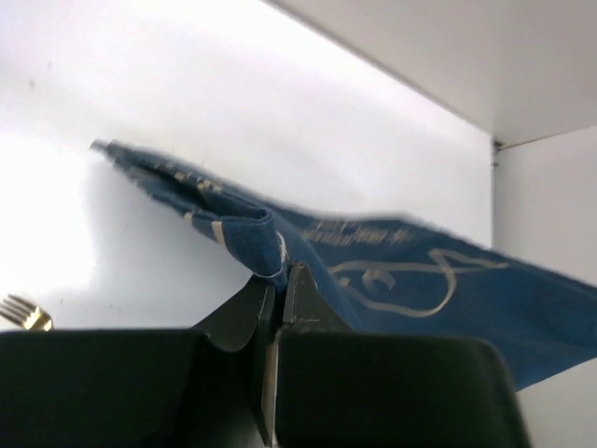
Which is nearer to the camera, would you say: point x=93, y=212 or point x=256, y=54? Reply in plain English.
Point x=93, y=212, I think.

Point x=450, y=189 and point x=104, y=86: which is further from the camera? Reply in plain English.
Point x=450, y=189 is further.

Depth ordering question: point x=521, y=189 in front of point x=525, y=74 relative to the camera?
Nope.

